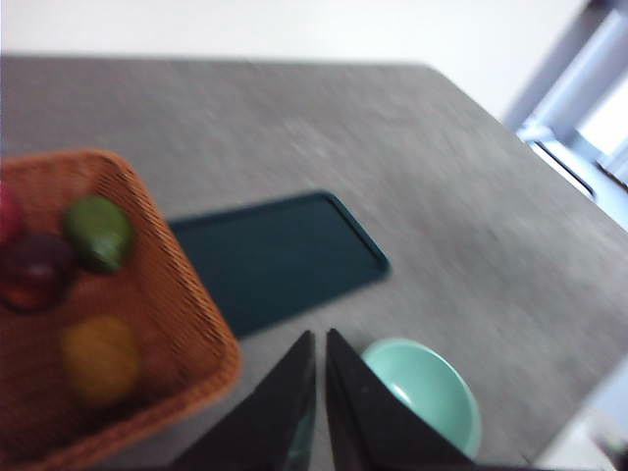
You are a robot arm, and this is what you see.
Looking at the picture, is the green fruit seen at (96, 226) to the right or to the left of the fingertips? Left.
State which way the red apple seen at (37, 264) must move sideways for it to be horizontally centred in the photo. Right.
